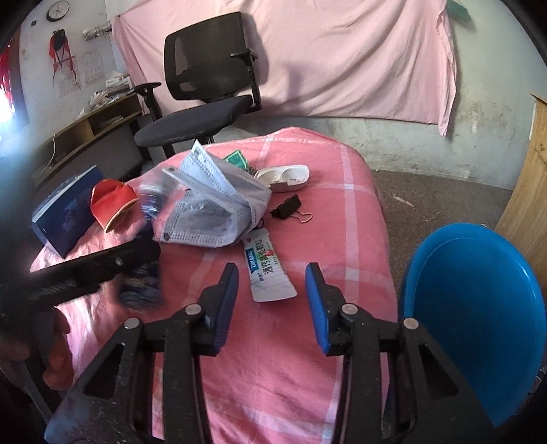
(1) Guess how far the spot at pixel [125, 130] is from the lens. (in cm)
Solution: 126.3 centimetres
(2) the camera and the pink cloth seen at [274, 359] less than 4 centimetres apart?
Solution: Nope
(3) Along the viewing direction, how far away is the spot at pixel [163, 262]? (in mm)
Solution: 160 millimetres
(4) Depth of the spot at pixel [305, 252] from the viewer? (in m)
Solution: 0.147 metres
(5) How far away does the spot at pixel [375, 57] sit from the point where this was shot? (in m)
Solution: 0.674 metres
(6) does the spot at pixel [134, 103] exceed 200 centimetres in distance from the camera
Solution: Nope
